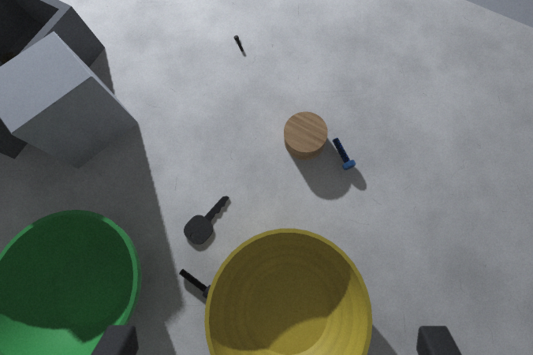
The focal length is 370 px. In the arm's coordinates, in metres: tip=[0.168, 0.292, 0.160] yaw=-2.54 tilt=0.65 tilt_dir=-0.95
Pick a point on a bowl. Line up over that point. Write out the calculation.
Bowl: pixel (288, 299)
Going straight down, the gripper lands at: (286, 300)
Offset right in the image ≈ 0.002 m
Offset up in the image ≈ 0.001 m
Image right, in the arm's axes = (cos(yaw), sin(yaw)) = (cos(-2.54), sin(-2.54)) = (-0.824, -0.566)
Image up, in the arm's axes = (-sin(yaw), cos(yaw)) = (0.566, -0.824)
Move = offset right * image right + offset up * image up = 0.002 * (-0.824, -0.566) + 0.001 * (0.566, -0.824) = (-0.001, -0.002) m
Goal = tip + move = (0.168, 0.292) + (-0.001, -0.002) = (0.167, 0.290) m
Length of the move = sqrt((-0.001)^2 + (-0.002)^2) = 0.002 m
Lined up to begin with (within 0.02 m)? 0.002 < 0.02, so yes
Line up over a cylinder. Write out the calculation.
Cylinder: pixel (305, 136)
Going straight down, the gripper lands at: (286, 300)
Offset right in the image ≈ 0.016 m
Offset up in the image ≈ 0.126 m
Image right, in the arm's axes = (cos(yaw), sin(yaw)) = (cos(-2.54), sin(-2.54)) = (-0.824, -0.566)
Image up, in the arm's axes = (-sin(yaw), cos(yaw)) = (0.566, -0.824)
Move = offset right * image right + offset up * image up = 0.016 * (-0.824, -0.566) + 0.126 * (0.566, -0.824) = (0.058, -0.113) m
Goal = tip + move = (0.168, 0.292) + (0.058, -0.113) = (0.226, 0.179) m
Length of the move = sqrt(0.058^2 + (-0.113)^2) = 0.127 m
Lined up to begin with (within 0.02 m)? 0.127 >= 0.02, so no
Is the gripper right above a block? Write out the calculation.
Block: pixel (60, 102)
Going straight down, the gripper lands at: (286, 300)
Offset right in the image ≈ -0.154 m
Offset up in the image ≈ 0.129 m
Image right, in the arm's axes = (cos(yaw), sin(yaw)) = (cos(-2.54), sin(-2.54)) = (-0.824, -0.566)
Image up, in the arm's axes = (-sin(yaw), cos(yaw)) = (0.566, -0.824)
Move = offset right * image right + offset up * image up = -0.154 * (-0.824, -0.566) + 0.129 * (0.566, -0.824) = (0.200, -0.019) m
Goal = tip + move = (0.168, 0.292) + (0.200, -0.019) = (0.368, 0.273) m
Length of the move = sqrt(0.200^2 + (-0.019)^2) = 0.201 m
Lined up (within 0.02 m)? 0.201 >= 0.02, so no
